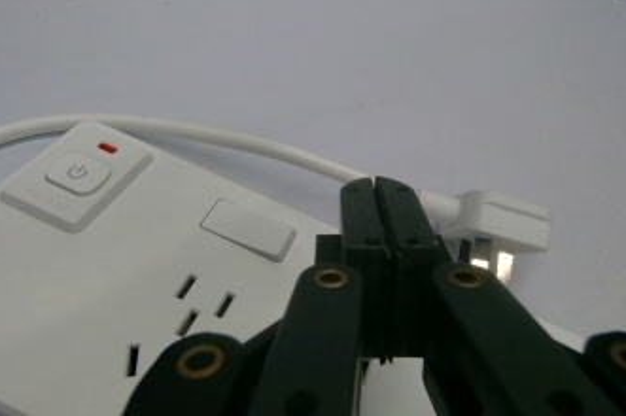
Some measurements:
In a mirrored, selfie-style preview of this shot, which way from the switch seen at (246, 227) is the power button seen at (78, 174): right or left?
right
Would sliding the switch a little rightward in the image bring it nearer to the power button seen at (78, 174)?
no
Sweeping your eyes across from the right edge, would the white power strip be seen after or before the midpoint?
after
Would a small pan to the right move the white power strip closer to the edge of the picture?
yes
